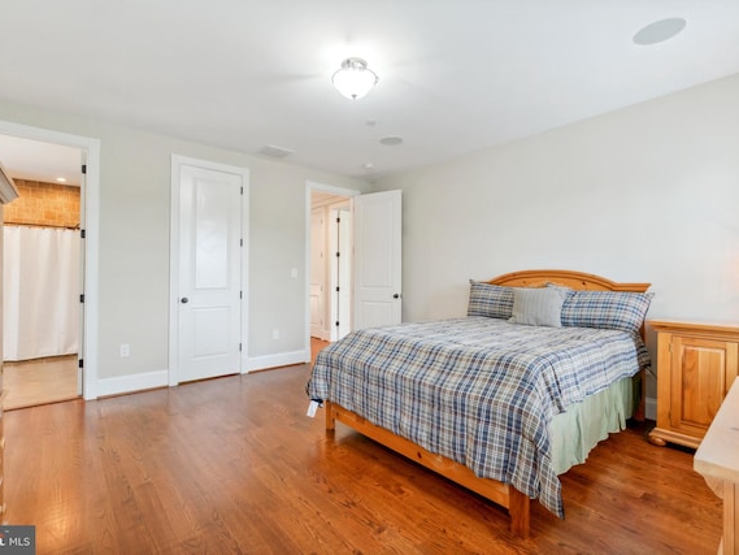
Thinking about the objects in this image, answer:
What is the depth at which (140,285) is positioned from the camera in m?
3.58

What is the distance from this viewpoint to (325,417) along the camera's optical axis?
2.83 metres

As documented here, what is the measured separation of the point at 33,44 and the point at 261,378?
321 centimetres

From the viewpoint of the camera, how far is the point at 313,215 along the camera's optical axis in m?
6.85

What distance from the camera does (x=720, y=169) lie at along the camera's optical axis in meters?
2.76

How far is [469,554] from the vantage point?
1528 mm

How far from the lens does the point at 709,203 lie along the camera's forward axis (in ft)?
9.16

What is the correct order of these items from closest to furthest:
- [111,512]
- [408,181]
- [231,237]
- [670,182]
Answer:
[111,512] → [670,182] → [231,237] → [408,181]

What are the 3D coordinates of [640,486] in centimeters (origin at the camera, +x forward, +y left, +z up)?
(204, -144, -111)

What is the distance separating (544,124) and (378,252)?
90.7 inches

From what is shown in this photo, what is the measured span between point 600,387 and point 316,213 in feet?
17.6

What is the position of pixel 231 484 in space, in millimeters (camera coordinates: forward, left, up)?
(2013, 741, -1107)

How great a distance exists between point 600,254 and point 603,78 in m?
1.40

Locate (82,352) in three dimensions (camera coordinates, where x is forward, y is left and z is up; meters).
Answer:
(3.31, 2.56, -0.67)

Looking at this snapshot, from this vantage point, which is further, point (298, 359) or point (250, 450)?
point (298, 359)

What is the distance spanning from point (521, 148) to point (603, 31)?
1732 millimetres

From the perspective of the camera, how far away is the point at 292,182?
4674 mm

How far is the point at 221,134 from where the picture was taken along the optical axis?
3658 mm

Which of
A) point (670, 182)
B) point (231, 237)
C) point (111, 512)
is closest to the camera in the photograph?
point (111, 512)

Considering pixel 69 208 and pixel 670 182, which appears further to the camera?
pixel 69 208

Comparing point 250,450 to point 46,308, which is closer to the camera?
point 250,450

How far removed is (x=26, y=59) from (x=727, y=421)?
3728mm

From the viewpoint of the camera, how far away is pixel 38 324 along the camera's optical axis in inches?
189
